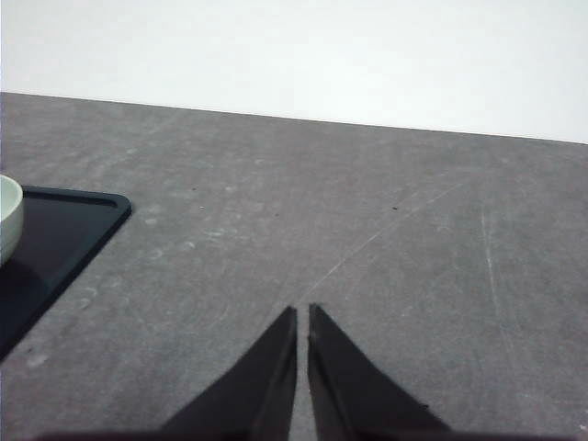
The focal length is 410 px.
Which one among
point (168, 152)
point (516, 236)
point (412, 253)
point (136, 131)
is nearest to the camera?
point (412, 253)

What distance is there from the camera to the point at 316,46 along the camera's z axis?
0.651 meters

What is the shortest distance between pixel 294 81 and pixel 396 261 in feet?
1.368

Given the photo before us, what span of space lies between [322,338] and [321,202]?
1.182 ft

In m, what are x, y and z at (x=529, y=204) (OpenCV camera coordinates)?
(0.264, -0.018, 0.485)

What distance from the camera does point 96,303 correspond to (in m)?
0.305

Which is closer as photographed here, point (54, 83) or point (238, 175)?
point (238, 175)

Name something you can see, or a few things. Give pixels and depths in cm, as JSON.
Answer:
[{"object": "grey table", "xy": [367, 239], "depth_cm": 40.1}]

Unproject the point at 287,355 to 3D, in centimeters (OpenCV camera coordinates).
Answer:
(-0.3, 3.0, 9.3)

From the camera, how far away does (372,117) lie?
2.292ft

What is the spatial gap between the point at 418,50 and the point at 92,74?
53.6 cm

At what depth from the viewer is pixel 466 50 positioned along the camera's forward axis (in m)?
0.635

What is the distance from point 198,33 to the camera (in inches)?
25.83

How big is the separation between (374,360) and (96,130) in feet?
1.717

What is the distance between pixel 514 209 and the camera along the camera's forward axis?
0.474 meters

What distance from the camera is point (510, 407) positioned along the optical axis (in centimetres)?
25.1

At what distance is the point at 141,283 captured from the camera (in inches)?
12.84

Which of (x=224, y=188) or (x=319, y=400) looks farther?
(x=224, y=188)
